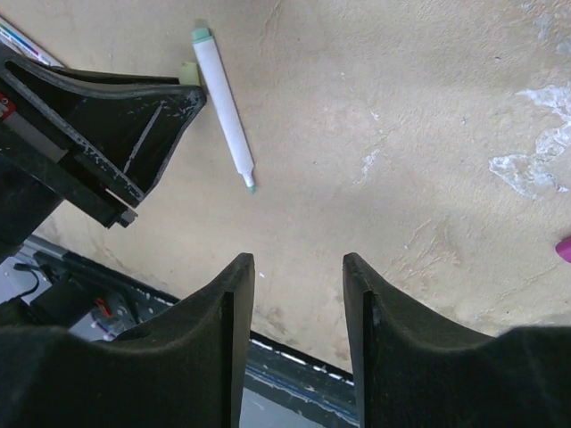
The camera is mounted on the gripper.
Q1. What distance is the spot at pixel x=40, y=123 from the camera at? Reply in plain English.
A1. Around 6.8 inches.

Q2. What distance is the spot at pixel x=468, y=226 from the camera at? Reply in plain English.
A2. Around 8.5 inches.

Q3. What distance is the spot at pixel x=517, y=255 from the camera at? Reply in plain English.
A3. Around 8.3 inches.

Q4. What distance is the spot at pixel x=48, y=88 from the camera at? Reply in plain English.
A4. Around 6.7 inches.

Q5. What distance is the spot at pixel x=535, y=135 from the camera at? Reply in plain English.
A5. Around 6.8 inches.

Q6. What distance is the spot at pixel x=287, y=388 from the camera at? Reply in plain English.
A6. Around 17.3 inches.

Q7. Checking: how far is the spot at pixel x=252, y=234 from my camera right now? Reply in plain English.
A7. 12.7 inches, roughly.

